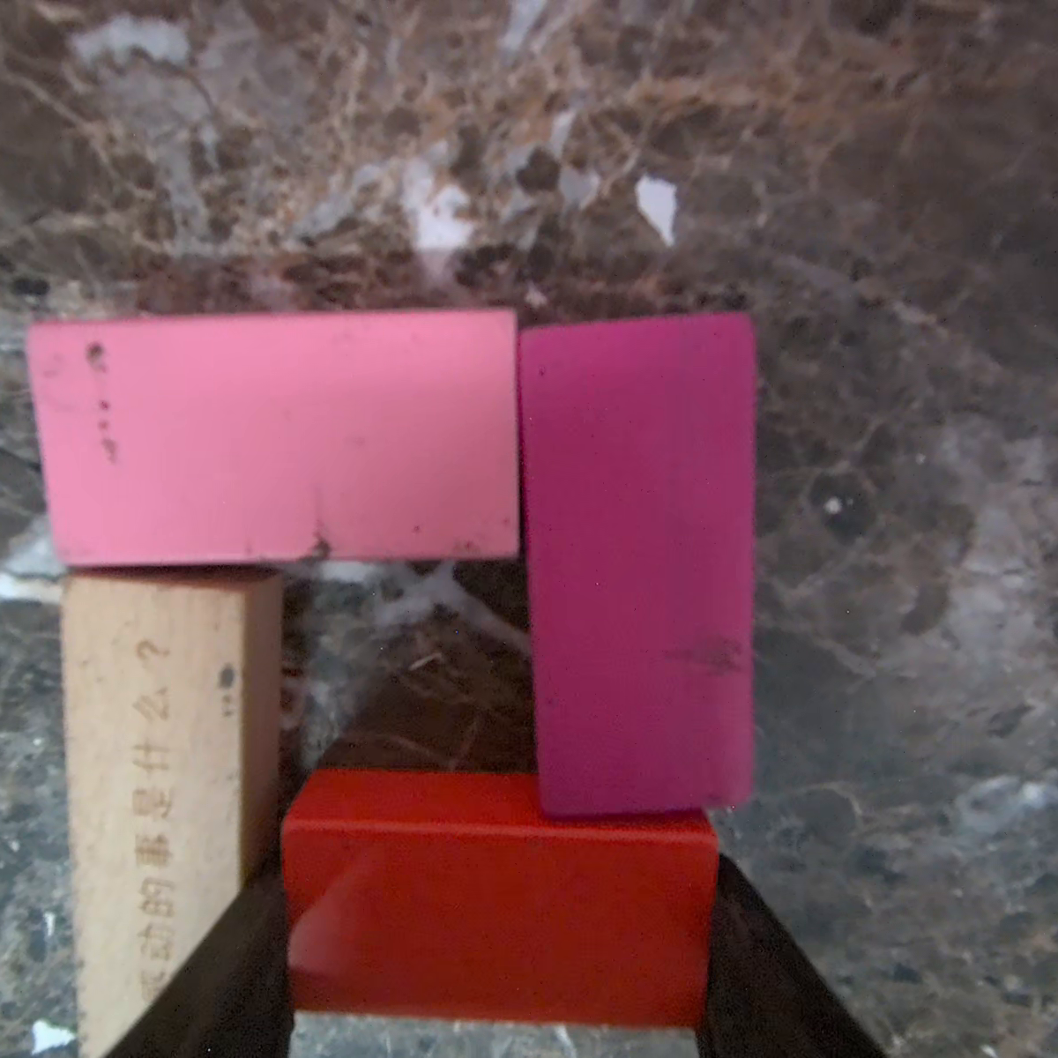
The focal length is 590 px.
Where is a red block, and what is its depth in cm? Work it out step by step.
Pixel: (463, 905)
Endpoints: (286, 887), (711, 906)
Size in the image = sqrt((711 - 286)^2 + (906 - 887)^2) = 425 px
Real size: about 5.9 cm
Distance = focal length * real size / size in the image = 590 * 5.9 / 425 = 8.2 cm
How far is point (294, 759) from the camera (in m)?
0.097
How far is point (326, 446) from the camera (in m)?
0.074
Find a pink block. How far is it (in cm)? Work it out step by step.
Pixel: (240, 438)
Endpoints: (41, 443), (516, 432)
Size in the image = sqrt((516 - 41)^2 + (443 - 432)^2) = 475 px
Real size: about 6.0 cm
Distance = focal length * real size / size in the image = 590 * 6.0 / 475 = 7.5 cm
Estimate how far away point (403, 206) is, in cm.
8.3
